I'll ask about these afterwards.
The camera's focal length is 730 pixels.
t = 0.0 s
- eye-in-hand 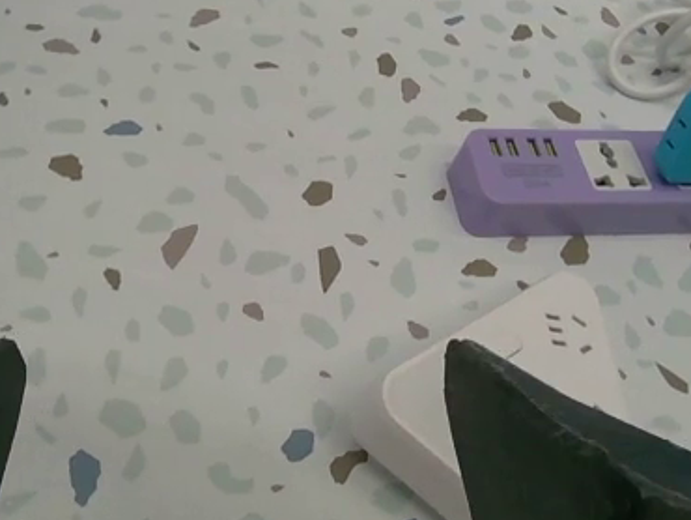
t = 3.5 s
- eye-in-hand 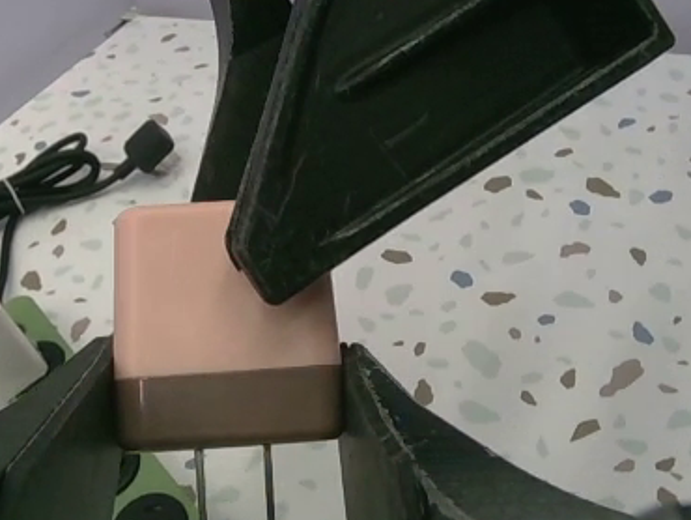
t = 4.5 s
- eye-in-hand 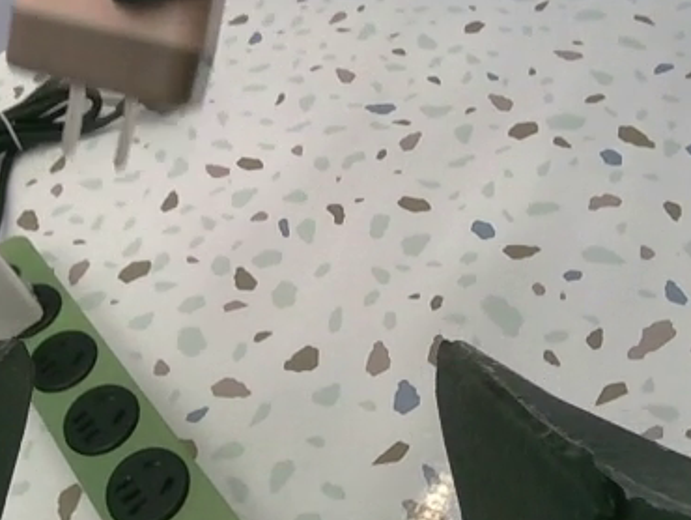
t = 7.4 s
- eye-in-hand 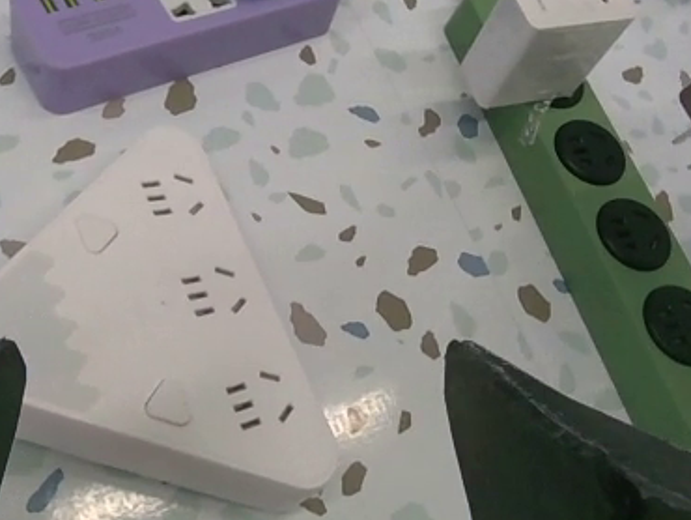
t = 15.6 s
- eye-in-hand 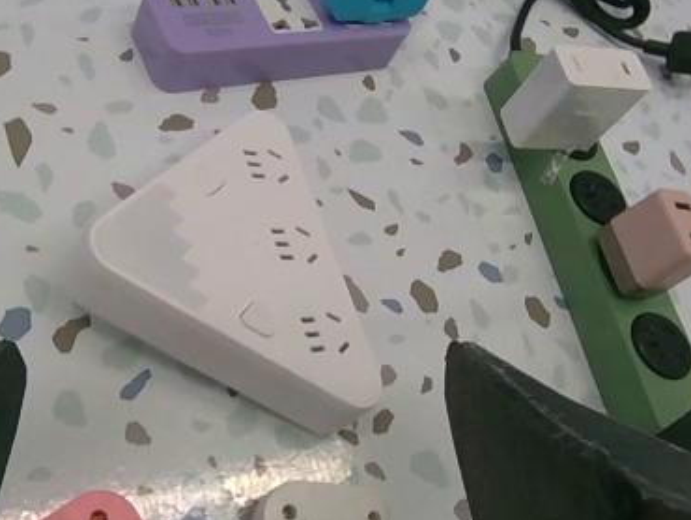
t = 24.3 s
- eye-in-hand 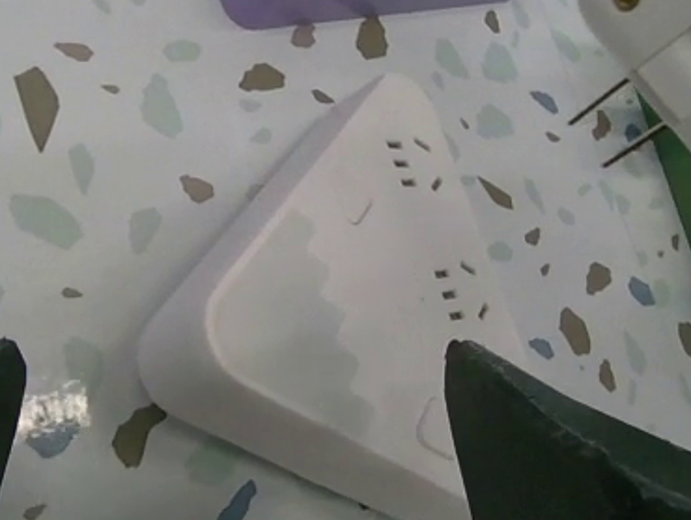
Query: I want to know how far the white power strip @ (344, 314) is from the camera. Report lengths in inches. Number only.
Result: 7.3
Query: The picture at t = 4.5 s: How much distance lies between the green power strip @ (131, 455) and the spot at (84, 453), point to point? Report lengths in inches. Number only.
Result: 0.9
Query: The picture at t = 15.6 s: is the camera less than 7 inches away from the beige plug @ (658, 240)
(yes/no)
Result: No.
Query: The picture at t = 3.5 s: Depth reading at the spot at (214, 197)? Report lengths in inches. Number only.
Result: 7.5
